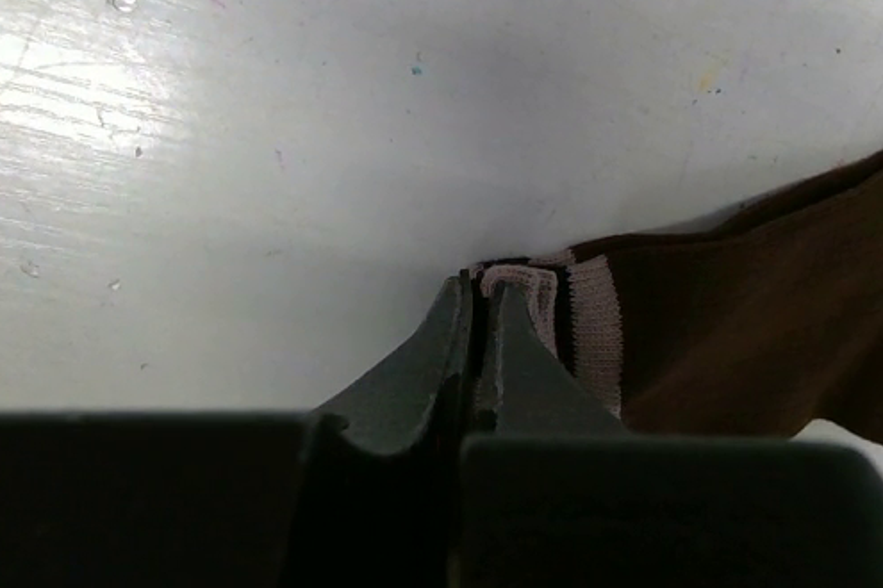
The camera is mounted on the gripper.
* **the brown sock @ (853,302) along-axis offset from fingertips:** 2.2 cm
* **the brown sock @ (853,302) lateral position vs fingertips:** right 9.8 cm
